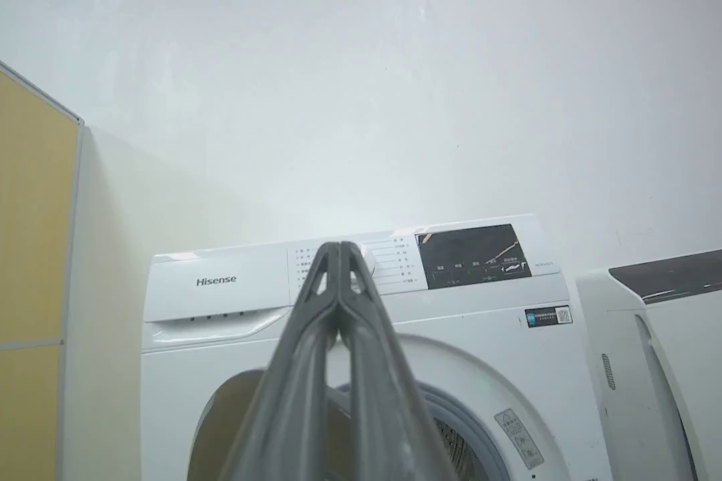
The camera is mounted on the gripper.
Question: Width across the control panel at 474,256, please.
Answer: 3.3 inches, roughly.

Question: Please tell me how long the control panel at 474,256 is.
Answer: close to 6.0 inches

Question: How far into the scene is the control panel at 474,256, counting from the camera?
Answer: Roughly 18.7 inches from the viewpoint.

